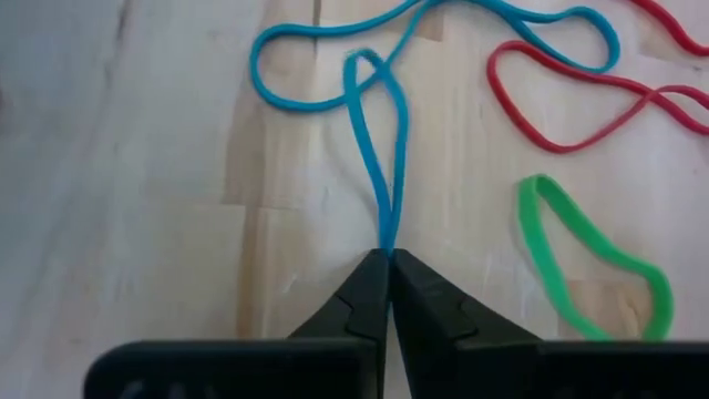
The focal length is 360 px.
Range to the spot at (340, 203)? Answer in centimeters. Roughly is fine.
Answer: ~11 cm
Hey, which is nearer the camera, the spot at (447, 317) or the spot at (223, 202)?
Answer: The spot at (447, 317)
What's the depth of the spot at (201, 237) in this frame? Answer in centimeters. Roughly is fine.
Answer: ~10 cm
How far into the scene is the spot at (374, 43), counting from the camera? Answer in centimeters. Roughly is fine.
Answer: ~12 cm
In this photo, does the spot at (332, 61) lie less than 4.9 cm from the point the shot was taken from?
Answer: No
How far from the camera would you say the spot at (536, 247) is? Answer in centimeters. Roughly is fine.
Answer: ~12 cm
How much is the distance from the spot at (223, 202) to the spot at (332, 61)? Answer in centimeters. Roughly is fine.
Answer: ~6 cm
